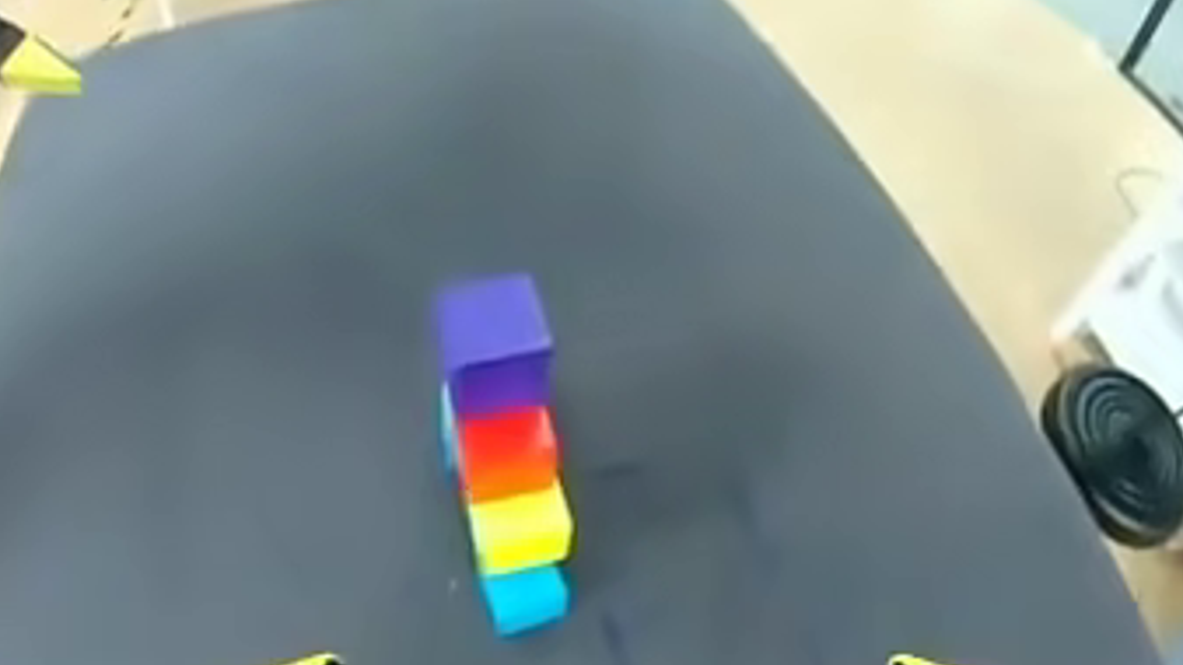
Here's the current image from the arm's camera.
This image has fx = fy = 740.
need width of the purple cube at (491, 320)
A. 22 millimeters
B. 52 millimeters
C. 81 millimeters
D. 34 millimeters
D
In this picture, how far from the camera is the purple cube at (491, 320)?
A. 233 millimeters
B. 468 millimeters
A
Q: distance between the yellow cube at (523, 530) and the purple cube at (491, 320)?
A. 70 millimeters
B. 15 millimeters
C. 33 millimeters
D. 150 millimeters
A
